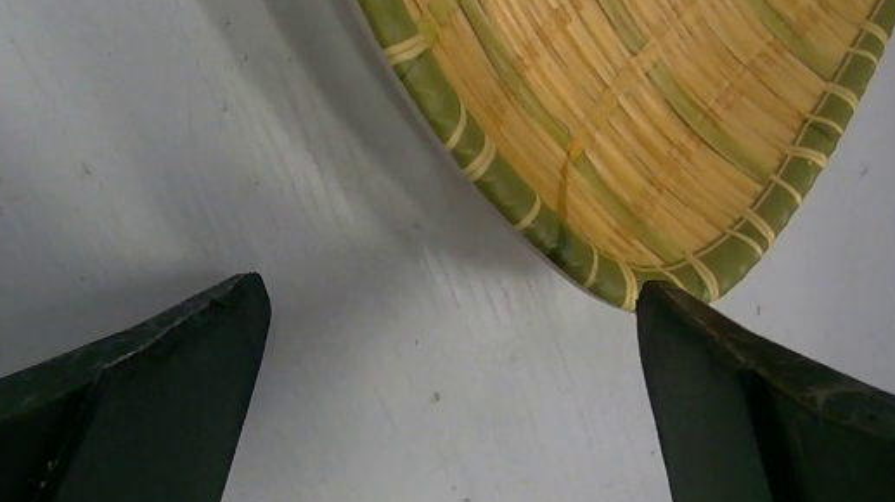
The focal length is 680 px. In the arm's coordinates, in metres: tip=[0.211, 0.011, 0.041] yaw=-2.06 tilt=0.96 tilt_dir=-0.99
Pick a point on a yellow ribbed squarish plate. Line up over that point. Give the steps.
Yellow ribbed squarish plate: at (624, 16)
Going straight down, the gripper lands at: (392, 270)
Gap right in the image: about 0.066 m
Gap up in the image: about 0.068 m
Image right, in the arm's axes = (cos(yaw), sin(yaw)) = (cos(-2.06), sin(-2.06)) = (-0.470, -0.883)
Image up, in the arm's axes = (-sin(yaw), cos(yaw)) = (0.883, -0.470)
Move = gap right * image right + gap up * image up = 0.066 * (-0.470, -0.883) + 0.068 * (0.883, -0.470) = (0.029, -0.090) m
New position = tip + move = (0.211, 0.011) + (0.029, -0.090) = (0.240, -0.079) m
Length of the move = sqrt(0.029^2 + (-0.090)^2) = 0.095 m
Lined up before the move (within 0.02 m)? 0.095 >= 0.02, so no
